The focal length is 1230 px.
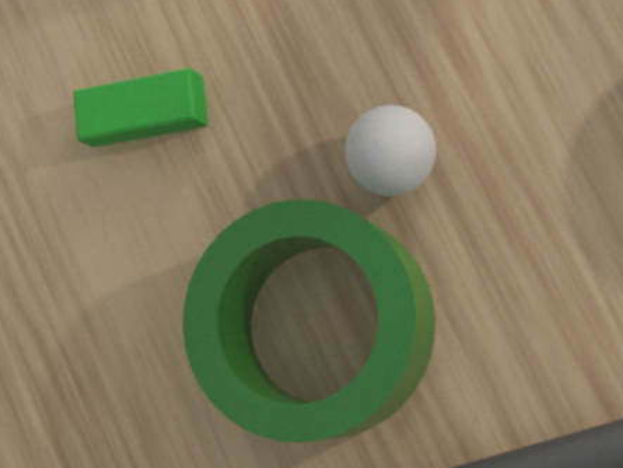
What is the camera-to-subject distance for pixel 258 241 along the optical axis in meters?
0.57

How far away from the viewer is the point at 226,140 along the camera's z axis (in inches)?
24.75

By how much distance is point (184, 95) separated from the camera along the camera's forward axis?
24.22 inches

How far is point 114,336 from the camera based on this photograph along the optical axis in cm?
63.3

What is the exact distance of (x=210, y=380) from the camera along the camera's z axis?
1.852ft

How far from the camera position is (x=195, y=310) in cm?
57.1

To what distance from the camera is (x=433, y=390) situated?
1.914 ft

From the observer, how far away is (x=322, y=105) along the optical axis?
61.7 centimetres

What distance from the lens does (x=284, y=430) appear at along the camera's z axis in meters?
0.55
